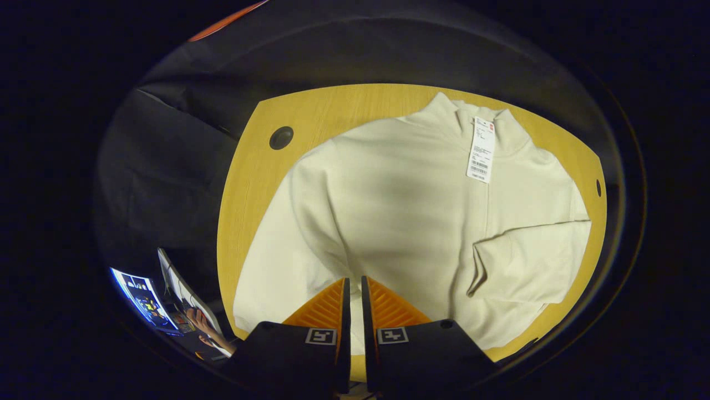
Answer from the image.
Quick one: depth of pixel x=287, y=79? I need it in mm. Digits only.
308
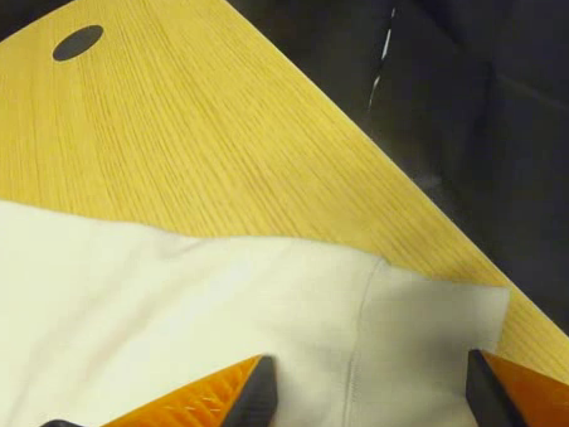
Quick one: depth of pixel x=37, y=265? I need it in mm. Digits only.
218
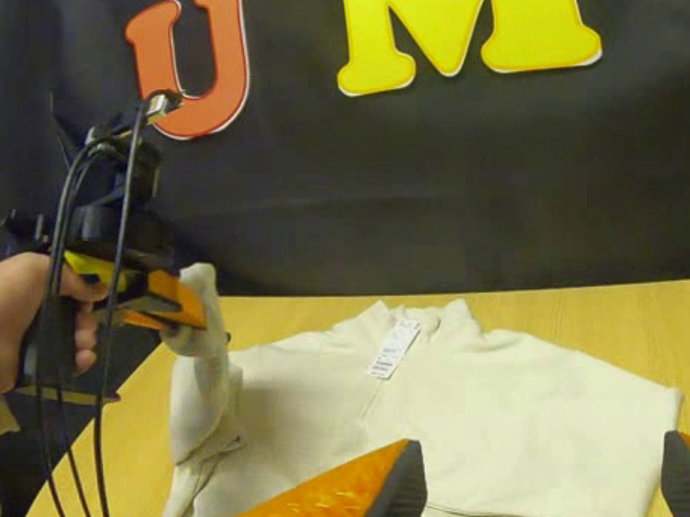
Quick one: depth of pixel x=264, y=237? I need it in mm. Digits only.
928
